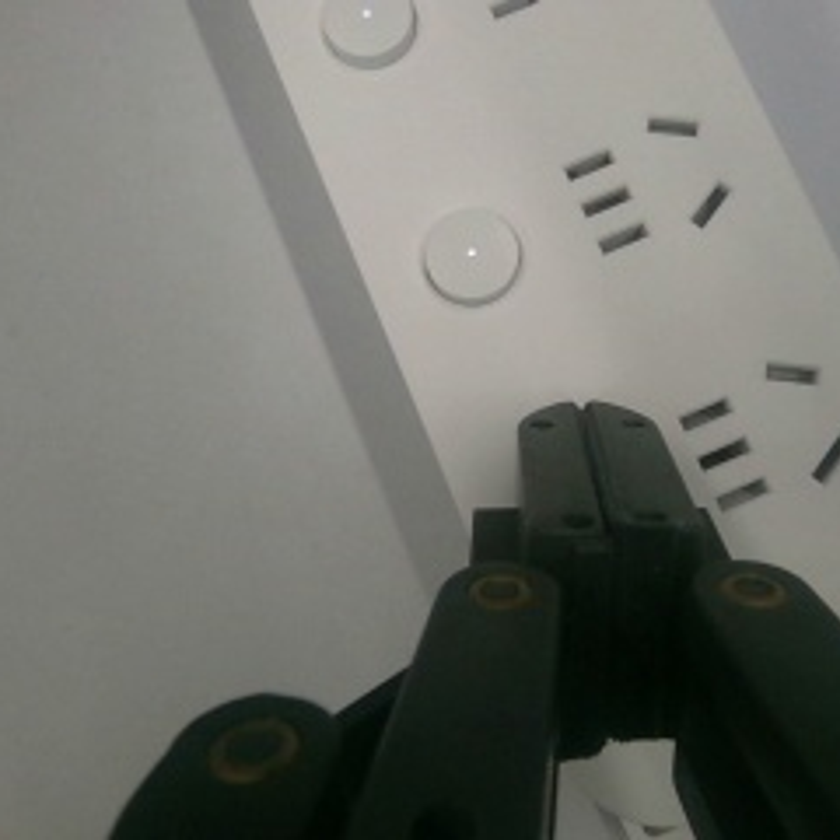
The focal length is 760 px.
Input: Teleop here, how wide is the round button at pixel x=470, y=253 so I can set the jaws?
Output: approximately 14 millimetres
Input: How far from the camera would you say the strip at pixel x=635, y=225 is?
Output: approximately 116 millimetres
